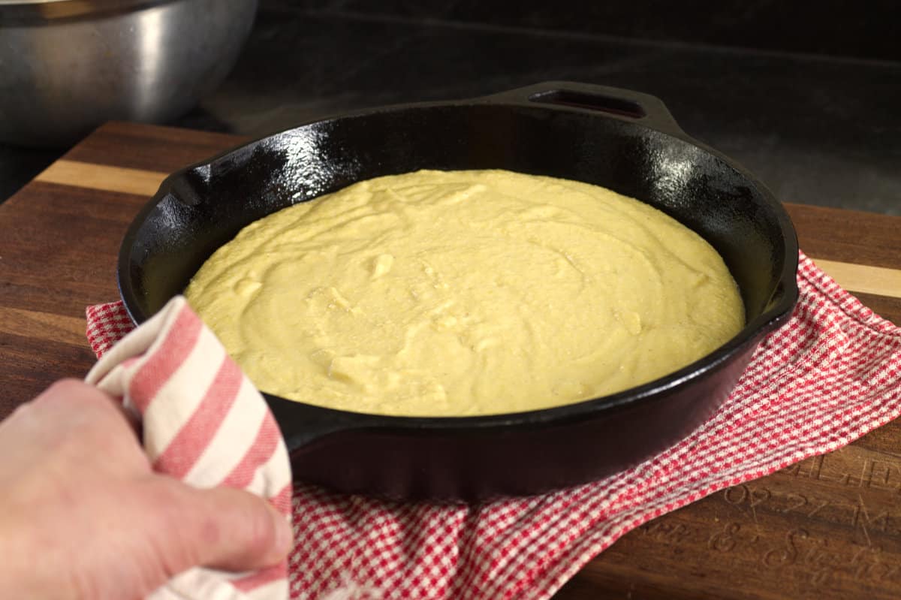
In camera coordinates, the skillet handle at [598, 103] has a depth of 0.782 m.
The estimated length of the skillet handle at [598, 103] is 0.103 m.
